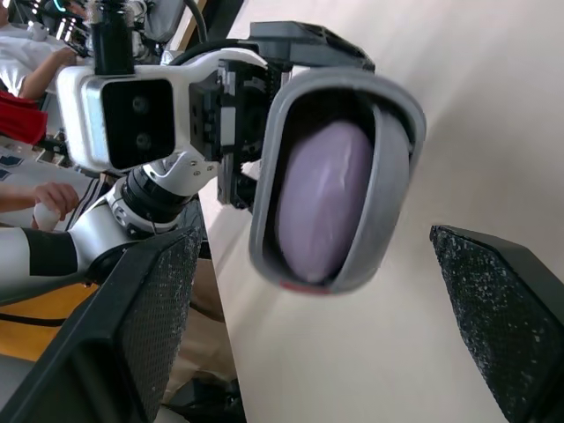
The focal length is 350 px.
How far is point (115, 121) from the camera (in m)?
0.147
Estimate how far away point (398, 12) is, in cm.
24.9
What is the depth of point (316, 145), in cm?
8.3
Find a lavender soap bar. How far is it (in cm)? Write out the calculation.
Position in the image: (322, 197)
Edge pixels: (300, 277), (343, 121)
Size in pixels = sqrt((343 - 300)**2 + (277 - 121)**2) = 162 px
Physical size ~ 3.9 cm
Depth = focal length * physical size / size in pixels = 350 * 3.9 / 162 = 8.4 cm
